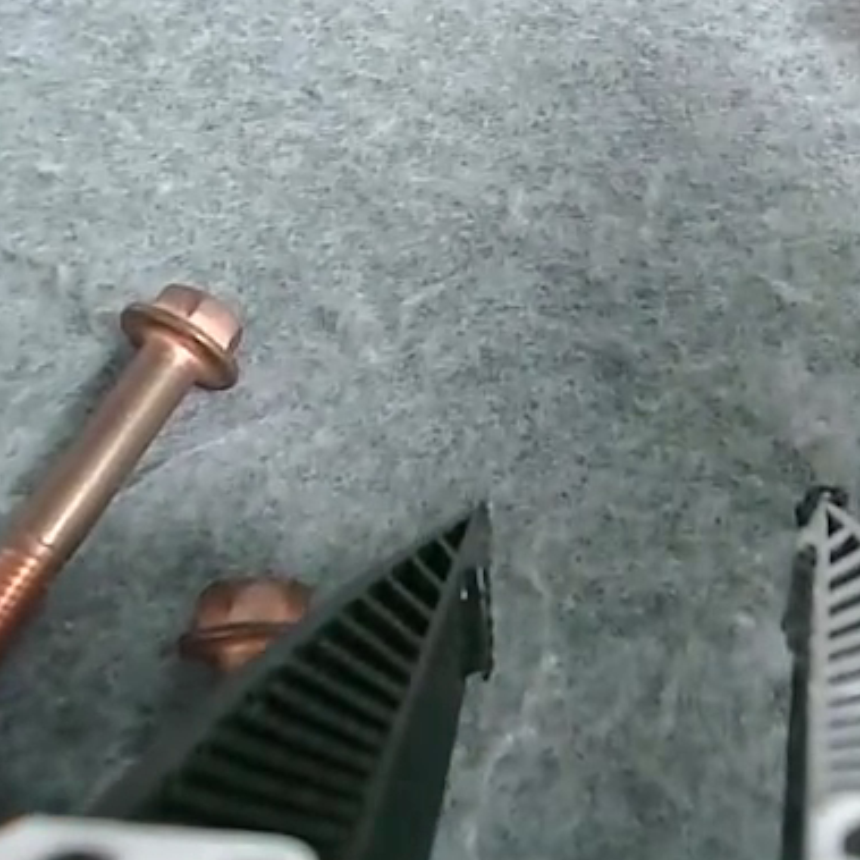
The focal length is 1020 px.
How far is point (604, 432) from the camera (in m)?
0.187
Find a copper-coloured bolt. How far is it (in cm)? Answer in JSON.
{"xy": [241, 613], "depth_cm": 14.3}
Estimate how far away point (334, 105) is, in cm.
21.5
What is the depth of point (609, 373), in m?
0.194
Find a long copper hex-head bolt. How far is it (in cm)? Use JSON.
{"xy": [184, 334], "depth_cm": 16.3}
